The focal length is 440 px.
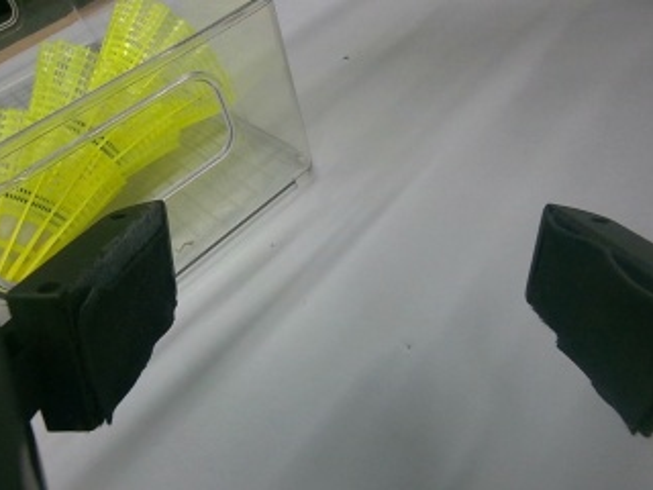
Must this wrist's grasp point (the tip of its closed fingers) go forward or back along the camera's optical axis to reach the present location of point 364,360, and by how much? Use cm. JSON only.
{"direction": "forward", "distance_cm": 2.8}

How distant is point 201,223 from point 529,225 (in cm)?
13.1

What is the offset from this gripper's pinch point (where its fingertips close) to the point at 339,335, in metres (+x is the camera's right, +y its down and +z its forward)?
(-0.005, 0.028, 0.035)

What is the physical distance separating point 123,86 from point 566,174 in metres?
0.159

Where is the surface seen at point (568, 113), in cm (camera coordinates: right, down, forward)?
(10.7, -5.8, 19.5)

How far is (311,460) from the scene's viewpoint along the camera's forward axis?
0.124 m

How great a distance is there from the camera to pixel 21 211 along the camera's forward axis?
15.8 cm

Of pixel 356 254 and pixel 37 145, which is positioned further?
pixel 356 254

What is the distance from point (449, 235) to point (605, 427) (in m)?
0.076

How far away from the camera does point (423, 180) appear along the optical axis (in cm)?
18.5

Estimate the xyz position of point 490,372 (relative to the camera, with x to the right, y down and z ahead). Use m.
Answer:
(0.048, 0.038, 0.131)

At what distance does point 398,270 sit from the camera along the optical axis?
0.159 meters

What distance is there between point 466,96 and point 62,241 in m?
0.189

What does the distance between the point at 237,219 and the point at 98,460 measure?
3.92 inches

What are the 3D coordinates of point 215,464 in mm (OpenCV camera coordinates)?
(-32, 64, 128)

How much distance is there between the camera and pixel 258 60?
0.150m

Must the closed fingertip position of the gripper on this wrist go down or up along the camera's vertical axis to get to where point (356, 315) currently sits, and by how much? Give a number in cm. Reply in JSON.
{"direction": "down", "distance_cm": 2.2}

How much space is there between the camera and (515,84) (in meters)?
0.214

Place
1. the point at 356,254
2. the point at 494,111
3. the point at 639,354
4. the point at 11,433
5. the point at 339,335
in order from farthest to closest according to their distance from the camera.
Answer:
the point at 494,111, the point at 356,254, the point at 339,335, the point at 639,354, the point at 11,433

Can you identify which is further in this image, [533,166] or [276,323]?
[533,166]

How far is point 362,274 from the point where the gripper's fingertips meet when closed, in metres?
0.050

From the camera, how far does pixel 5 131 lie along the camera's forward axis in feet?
0.514

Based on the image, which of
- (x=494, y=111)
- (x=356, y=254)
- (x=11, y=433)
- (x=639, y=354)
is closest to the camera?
(x=11, y=433)

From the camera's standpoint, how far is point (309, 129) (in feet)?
0.725

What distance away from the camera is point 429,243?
0.164 meters

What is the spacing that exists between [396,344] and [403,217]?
0.054 metres
